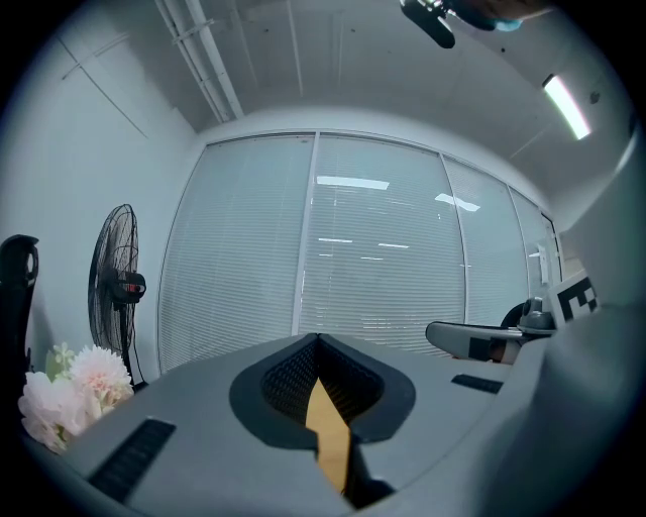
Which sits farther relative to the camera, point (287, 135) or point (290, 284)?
point (287, 135)

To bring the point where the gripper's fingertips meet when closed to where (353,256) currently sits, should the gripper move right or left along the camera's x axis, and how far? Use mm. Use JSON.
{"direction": "right", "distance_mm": 171}

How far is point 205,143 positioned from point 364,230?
1774 mm

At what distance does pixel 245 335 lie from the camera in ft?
2.58

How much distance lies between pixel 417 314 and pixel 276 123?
1.91 metres

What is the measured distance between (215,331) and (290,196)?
1.00m

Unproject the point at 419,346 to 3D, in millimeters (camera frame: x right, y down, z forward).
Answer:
(584, 533, 761)

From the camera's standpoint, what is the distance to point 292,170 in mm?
1005

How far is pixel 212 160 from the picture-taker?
1064 millimetres

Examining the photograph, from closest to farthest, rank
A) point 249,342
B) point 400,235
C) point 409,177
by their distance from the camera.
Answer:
point 249,342, point 400,235, point 409,177

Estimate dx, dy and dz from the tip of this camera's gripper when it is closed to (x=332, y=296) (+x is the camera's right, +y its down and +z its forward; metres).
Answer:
(0.045, 0.154, 0.723)

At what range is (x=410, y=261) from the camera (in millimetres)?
869

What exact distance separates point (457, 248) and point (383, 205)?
2.090ft

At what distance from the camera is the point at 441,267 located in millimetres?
860

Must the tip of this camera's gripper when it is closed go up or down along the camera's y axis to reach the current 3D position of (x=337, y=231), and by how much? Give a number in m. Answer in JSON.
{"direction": "up", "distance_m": 0.220}

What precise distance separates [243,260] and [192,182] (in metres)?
0.98

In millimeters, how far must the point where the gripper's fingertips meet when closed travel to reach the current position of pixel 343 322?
763

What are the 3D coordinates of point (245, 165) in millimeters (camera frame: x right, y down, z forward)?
(-619, -755, 1030)

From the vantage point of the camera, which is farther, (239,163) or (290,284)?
(239,163)

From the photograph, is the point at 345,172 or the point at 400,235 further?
the point at 345,172

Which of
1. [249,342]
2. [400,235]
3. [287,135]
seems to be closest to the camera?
[249,342]

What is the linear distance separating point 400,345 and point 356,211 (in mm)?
862

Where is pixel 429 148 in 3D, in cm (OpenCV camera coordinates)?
(96.9, -100.8, 104.1)

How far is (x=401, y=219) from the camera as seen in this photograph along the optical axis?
92.4 cm

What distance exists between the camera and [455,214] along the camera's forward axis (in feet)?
3.08

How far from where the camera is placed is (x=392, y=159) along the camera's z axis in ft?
3.38

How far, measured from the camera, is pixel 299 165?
39.93 inches
